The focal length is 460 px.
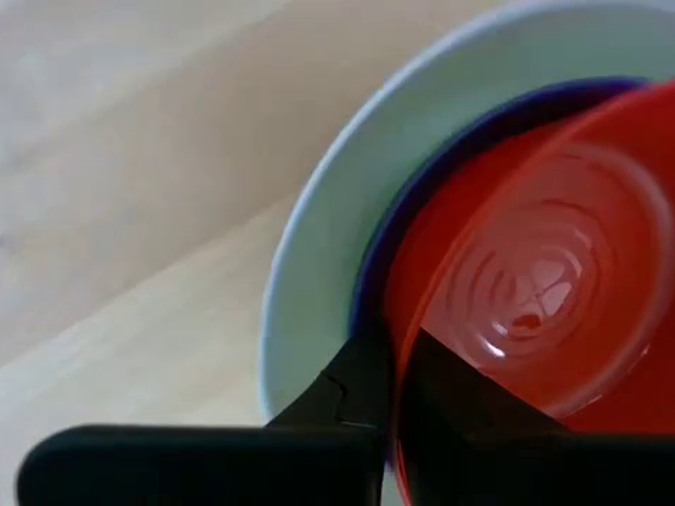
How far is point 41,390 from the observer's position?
0.146 metres

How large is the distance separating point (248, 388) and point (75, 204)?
82mm

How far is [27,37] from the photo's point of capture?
12.5 cm

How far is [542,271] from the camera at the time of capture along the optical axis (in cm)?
13.5

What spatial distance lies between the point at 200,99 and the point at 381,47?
0.059 m

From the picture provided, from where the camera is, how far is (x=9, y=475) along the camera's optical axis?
15.0cm

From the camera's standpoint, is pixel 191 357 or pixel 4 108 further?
pixel 191 357

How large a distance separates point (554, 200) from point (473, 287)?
0.111 feet

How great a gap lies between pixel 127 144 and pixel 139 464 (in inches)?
4.78

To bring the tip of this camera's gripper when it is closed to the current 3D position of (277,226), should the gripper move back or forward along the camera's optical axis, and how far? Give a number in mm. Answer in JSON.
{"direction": "forward", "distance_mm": 41}

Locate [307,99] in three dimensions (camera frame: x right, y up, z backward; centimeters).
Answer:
(-0.9, 4.8, -14.4)

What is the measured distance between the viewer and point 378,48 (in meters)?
0.145

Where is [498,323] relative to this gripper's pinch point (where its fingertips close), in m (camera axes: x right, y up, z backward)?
(0.038, -0.002, -0.029)

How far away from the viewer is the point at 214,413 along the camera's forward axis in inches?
6.31

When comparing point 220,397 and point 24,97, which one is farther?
point 220,397

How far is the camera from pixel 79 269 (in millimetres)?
141

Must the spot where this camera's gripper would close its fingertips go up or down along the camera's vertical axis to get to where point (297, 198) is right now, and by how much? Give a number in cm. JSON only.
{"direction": "up", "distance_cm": 3.8}

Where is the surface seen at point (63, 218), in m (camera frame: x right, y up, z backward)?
(-0.082, 0.010, -0.137)

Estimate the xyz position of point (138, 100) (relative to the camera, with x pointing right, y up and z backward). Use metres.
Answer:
(-0.058, 0.045, -0.134)

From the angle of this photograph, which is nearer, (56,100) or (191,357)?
(56,100)

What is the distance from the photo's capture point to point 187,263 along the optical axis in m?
0.147

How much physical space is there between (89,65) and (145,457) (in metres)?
0.130

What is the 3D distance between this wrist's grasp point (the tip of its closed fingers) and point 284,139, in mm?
72

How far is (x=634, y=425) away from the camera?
136 millimetres

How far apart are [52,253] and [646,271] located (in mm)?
183
